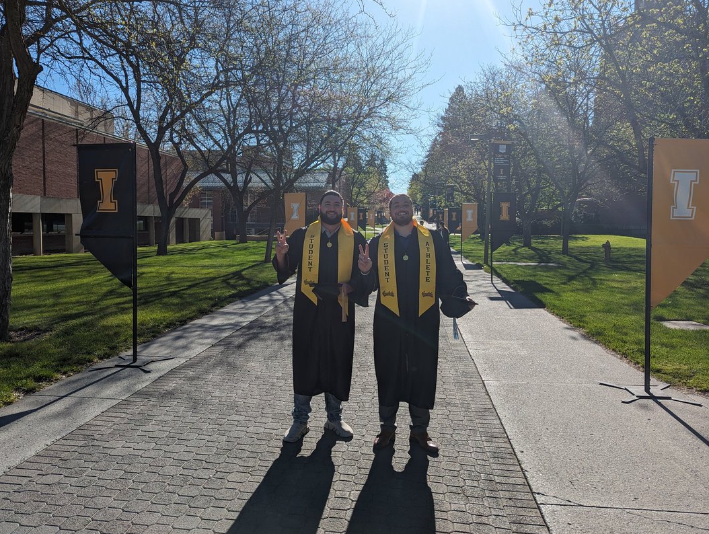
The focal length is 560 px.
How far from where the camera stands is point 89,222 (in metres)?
6.76

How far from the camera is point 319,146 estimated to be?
23.2 metres

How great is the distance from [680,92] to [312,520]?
19.1m

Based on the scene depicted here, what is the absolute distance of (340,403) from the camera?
4524mm

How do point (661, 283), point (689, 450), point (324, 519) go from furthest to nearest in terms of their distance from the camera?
point (661, 283) → point (689, 450) → point (324, 519)

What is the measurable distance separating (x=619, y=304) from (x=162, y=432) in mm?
10056

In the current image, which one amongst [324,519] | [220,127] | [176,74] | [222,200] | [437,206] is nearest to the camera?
[324,519]

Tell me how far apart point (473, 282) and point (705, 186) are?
33.2ft

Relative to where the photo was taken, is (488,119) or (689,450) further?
(488,119)

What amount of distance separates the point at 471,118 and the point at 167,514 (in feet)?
108

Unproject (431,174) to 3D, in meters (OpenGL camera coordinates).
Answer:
(7.17, 8.64, -52.21)

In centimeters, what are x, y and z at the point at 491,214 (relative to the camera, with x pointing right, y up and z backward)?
(384, 147, -1581)

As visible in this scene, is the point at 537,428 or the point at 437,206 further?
the point at 437,206

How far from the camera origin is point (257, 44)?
51.5 feet

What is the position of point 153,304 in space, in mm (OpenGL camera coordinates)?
(-4133, -778, -11338)

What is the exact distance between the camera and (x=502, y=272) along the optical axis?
18788 millimetres

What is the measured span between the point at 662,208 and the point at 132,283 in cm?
616

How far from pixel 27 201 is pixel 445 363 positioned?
28.3 m

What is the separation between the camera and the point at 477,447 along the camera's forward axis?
426 cm

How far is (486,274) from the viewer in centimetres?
1817

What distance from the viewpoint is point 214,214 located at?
5983cm

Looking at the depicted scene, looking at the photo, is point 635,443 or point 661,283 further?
point 661,283

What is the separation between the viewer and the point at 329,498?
3416 mm
